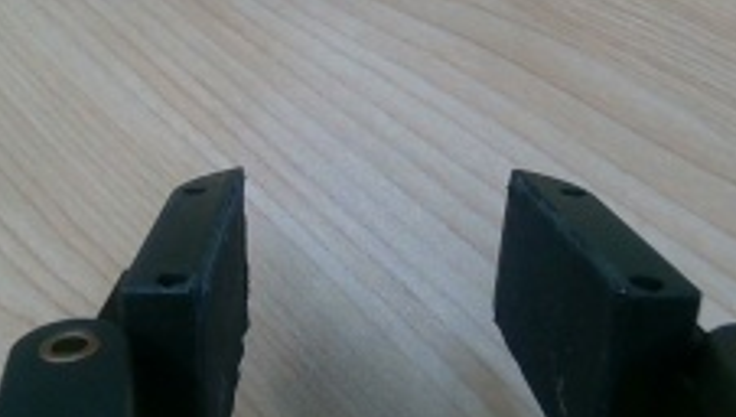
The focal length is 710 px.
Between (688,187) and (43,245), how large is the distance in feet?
0.408

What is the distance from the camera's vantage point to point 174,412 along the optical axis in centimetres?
7.1

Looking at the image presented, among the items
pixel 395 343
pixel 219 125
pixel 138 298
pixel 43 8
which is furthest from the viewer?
pixel 43 8

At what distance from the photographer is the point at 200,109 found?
0.498ft

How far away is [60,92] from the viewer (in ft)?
0.508

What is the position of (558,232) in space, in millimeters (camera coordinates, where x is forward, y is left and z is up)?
(85, -22, -3)

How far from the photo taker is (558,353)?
8.5 cm

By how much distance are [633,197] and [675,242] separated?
1.1 centimetres

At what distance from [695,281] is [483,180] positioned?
0.041 meters

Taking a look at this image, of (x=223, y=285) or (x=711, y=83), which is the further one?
(x=711, y=83)

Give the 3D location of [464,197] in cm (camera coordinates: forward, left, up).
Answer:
(13.9, -1.8, 0.2)

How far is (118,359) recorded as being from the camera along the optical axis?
0.212ft

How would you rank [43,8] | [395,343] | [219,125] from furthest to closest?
[43,8] > [219,125] > [395,343]

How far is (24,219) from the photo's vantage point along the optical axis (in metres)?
0.136

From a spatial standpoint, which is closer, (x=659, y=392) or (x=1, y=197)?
(x=659, y=392)

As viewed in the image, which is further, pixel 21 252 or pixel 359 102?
pixel 359 102

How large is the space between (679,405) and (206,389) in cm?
4.8

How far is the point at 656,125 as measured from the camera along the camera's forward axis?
149 mm

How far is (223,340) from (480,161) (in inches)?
3.09

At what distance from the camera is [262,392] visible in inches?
4.60

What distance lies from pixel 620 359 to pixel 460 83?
0.092 meters

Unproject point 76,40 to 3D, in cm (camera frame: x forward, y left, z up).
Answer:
(16.4, 7.0, 4.0)

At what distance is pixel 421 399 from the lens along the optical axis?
0.382 ft
